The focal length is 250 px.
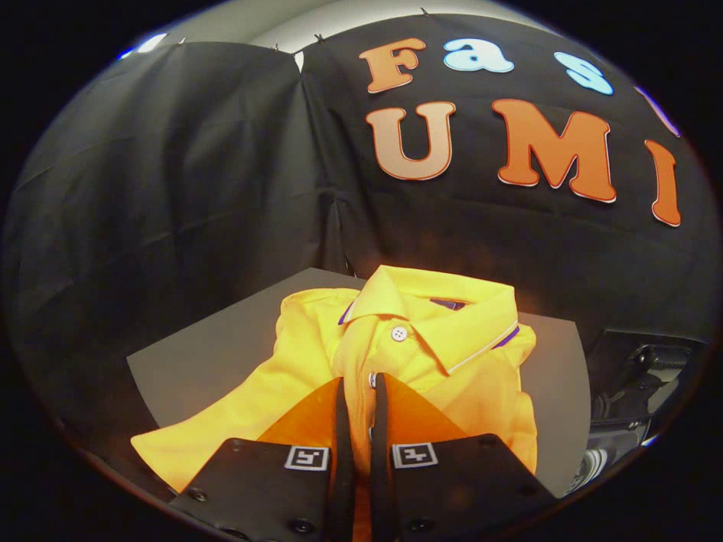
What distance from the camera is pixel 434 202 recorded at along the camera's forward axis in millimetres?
745

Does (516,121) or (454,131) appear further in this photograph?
(454,131)

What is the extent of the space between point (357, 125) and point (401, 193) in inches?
13.84

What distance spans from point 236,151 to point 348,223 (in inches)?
20.47

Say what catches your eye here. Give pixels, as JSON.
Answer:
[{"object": "yellow polo shirt", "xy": [416, 332]}, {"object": "grey tabletop", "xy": [202, 362]}]

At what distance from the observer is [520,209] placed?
23.11 inches

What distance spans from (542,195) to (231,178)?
91.1 centimetres

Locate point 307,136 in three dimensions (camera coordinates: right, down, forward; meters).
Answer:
(-0.204, -0.592, 0.793)

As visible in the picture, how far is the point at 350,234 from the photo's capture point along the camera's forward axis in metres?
0.951

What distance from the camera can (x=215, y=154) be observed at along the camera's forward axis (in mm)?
545

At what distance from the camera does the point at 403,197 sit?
80.0cm

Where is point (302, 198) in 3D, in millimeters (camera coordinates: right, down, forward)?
(-215, -305, 849)

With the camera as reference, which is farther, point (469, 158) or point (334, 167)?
point (334, 167)

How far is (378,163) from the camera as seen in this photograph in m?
0.793

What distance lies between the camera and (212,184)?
0.573m

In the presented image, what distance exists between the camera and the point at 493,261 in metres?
0.705

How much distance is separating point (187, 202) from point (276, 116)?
470mm

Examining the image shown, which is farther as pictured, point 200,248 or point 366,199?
point 366,199
